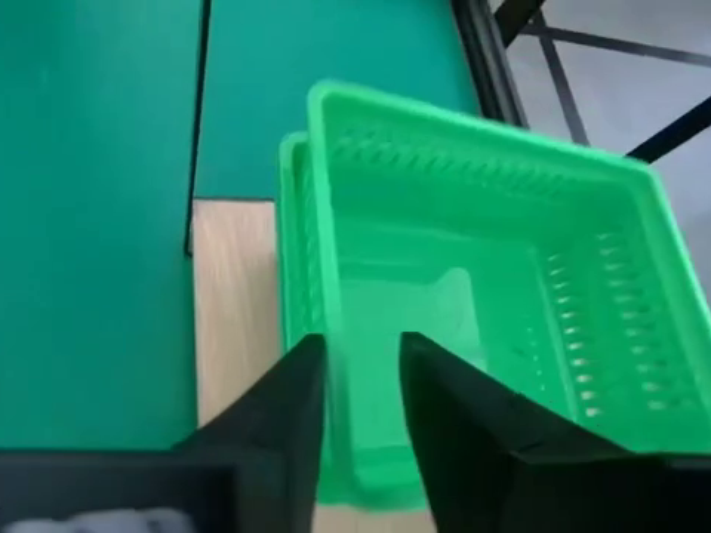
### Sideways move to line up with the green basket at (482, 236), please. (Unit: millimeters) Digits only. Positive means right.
+68

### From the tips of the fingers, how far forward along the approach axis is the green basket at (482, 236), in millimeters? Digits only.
122

